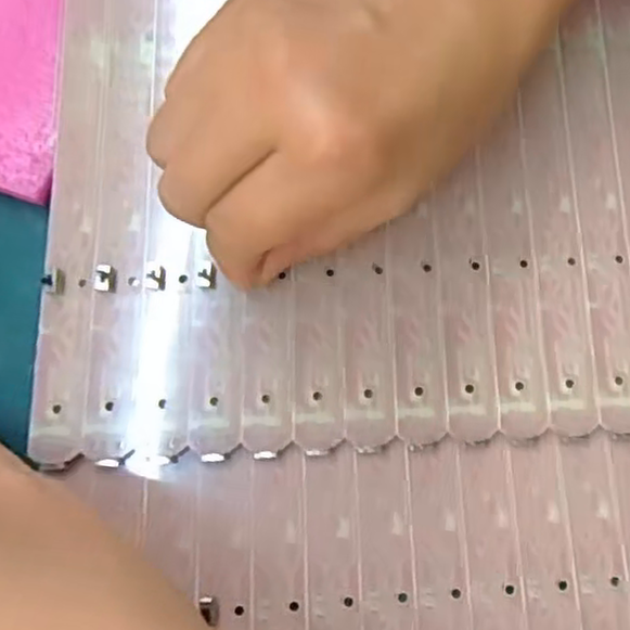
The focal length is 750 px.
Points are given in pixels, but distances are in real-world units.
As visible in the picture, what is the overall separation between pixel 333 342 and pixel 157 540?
8.4cm

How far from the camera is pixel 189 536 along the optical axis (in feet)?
0.852

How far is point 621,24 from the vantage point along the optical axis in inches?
10.60

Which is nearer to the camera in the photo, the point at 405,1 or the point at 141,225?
the point at 405,1

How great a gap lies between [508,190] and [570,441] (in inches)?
3.57

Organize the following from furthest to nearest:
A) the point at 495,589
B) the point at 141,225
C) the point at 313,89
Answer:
the point at 141,225 → the point at 495,589 → the point at 313,89

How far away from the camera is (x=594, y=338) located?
25.4 cm

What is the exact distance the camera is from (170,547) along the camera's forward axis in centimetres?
26.0

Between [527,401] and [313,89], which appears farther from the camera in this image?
[527,401]

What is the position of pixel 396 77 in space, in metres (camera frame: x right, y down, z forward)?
(0.022, -0.064, 0.193)

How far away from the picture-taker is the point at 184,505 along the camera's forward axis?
0.261 m

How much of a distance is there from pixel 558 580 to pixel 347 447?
0.264 ft

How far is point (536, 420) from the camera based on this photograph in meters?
0.252

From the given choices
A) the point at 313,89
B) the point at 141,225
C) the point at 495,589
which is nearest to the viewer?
the point at 313,89

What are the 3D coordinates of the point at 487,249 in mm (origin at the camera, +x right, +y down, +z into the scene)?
(62, -24, 261)

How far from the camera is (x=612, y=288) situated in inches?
10.05

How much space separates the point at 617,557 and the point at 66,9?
11.09 inches

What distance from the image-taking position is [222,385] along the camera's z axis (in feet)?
0.866

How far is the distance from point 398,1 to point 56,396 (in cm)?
17.1

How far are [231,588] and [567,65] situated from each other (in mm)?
218

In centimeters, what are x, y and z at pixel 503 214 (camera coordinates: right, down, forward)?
(6.9, -3.7, 26.3)

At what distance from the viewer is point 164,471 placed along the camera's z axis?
26.1 cm

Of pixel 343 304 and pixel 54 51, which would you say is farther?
pixel 54 51
